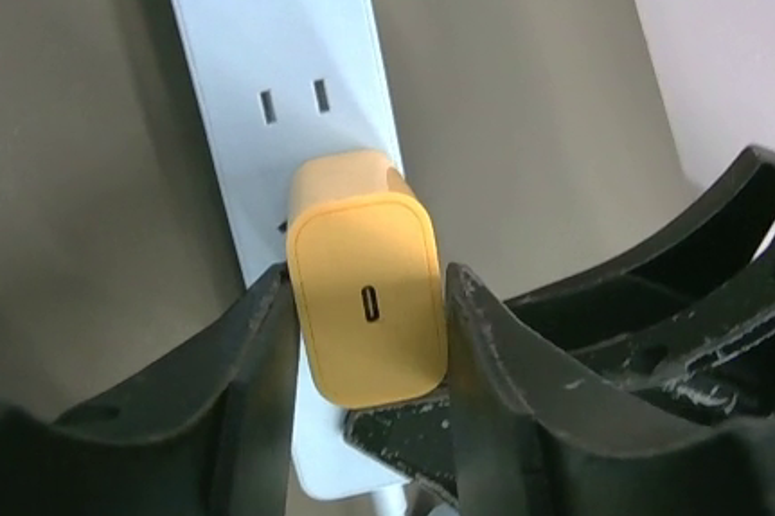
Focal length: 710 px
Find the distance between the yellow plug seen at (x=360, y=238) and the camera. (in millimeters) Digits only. 128
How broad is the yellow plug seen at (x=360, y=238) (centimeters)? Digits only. 2.7
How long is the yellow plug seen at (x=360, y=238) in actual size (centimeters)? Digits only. 5.2
